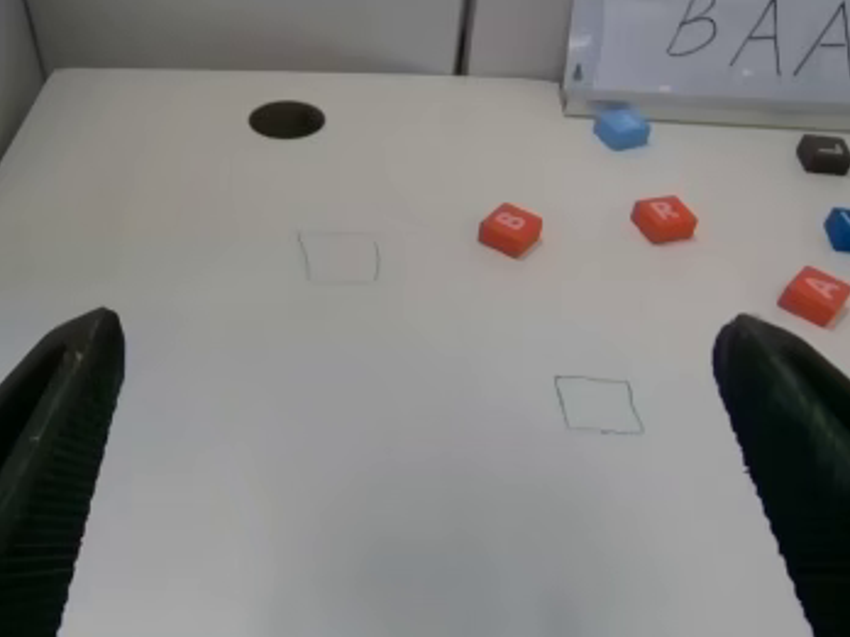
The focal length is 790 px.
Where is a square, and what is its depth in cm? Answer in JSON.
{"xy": [592, 396], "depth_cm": 41.9}
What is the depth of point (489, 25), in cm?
64.2
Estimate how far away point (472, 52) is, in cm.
65.9
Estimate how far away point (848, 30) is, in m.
0.604
